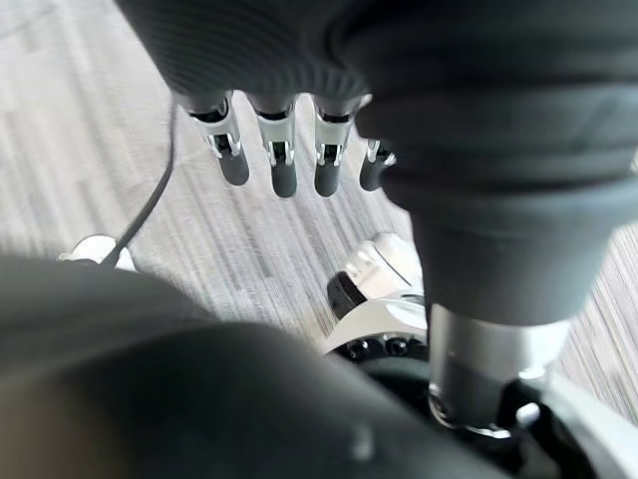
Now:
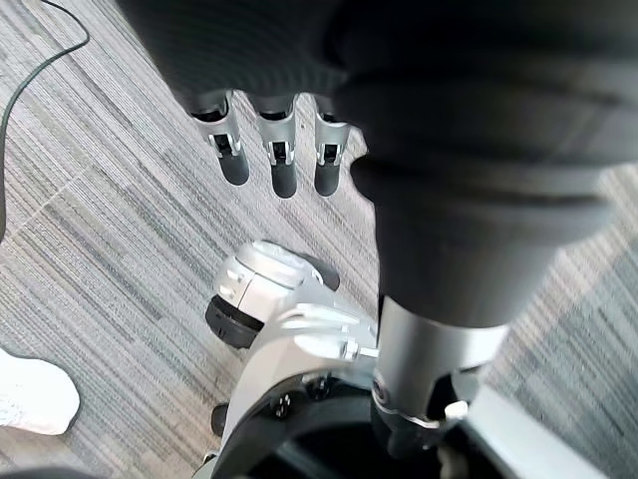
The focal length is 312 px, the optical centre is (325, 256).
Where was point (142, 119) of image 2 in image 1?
hidden
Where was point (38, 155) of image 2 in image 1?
hidden
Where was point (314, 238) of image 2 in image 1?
hidden
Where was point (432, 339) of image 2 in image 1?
on the gripper
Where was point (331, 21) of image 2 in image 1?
on the gripper
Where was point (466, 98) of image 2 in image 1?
on the gripper
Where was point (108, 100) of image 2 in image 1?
hidden
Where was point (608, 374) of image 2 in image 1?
out of view
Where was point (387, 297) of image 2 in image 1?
on the gripper
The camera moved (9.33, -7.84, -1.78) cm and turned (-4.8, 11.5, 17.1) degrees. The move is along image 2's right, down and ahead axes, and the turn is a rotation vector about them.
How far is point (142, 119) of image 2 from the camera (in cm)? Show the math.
Match in image 1: hidden, so can't triangulate
Estimated depth ≈ 57.8 cm
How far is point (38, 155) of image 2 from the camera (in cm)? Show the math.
Match in image 1: hidden, so can't triangulate
Estimated depth ≈ 56.0 cm
